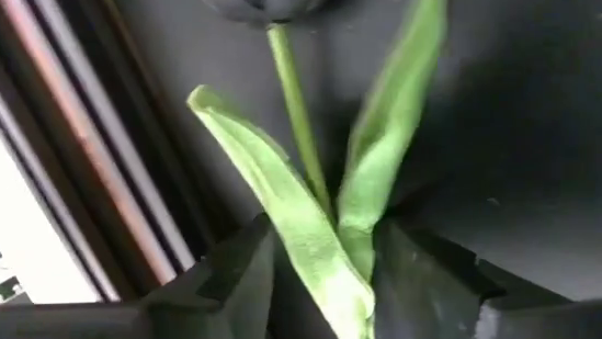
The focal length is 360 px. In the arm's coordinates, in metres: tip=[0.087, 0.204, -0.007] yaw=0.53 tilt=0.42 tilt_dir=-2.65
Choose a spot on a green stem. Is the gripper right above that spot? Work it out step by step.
Green stem: at (279, 41)
Where the gripper would land: (340, 227)
Offset right in the picture: about -0.015 m
Offset up in the picture: about 0.054 m
Picture right, in the arm's axes = (cos(yaw), sin(yaw)) = (cos(0.53), sin(0.53)) = (0.863, 0.506)
Picture up, in the arm's axes = (-sin(yaw), cos(yaw)) = (-0.506, 0.863)
Move = offset right * picture right + offset up * picture up = -0.015 * (0.863, 0.506) + 0.054 * (-0.506, 0.863) = (-0.040, 0.039) m
Target = tip + move = (0.087, 0.204) + (-0.040, 0.039) = (0.047, 0.243) m
Distance to move = sqrt((-0.040)^2 + 0.039^2) = 0.056 m
Lined up (within 0.02 m)? 0.056 >= 0.02, so no
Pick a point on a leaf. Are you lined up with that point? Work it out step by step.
Leaf: at (390, 115)
Where the gripper would land: (340, 227)
Offset right in the picture: about 0.014 m
Offset up in the picture: about 0.037 m
Picture right, in the arm's axes = (cos(yaw), sin(yaw)) = (cos(0.53), sin(0.53)) = (0.863, 0.506)
Picture up, in the arm's axes = (-sin(yaw), cos(yaw)) = (-0.506, 0.863)
Move = offset right * picture right + offset up * picture up = 0.014 * (0.863, 0.506) + 0.037 * (-0.506, 0.863) = (-0.007, 0.039) m
Target = tip + move = (0.087, 0.204) + (-0.007, 0.039) = (0.080, 0.243) m
Distance to move = sqrt((-0.007)^2 + 0.039^2) = 0.040 m
Lined up (within 0.02 m)? 0.040 >= 0.02, so no
